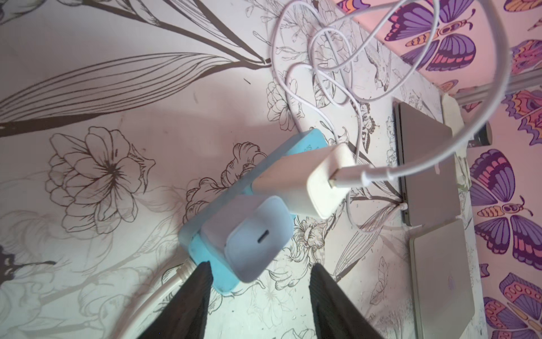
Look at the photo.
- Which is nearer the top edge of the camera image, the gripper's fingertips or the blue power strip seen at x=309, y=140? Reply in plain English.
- The blue power strip seen at x=309, y=140 is nearer the top of the camera image than the gripper's fingertips.
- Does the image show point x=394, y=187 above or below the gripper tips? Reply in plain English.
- In the image, point x=394, y=187 is above the gripper tips.
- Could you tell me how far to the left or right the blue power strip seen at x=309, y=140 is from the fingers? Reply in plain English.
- Looks like 4.6 cm right.
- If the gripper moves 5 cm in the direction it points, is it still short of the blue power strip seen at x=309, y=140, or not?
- Yes
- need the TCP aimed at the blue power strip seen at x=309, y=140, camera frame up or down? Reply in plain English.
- It has to go up to point at the blue power strip seen at x=309, y=140.
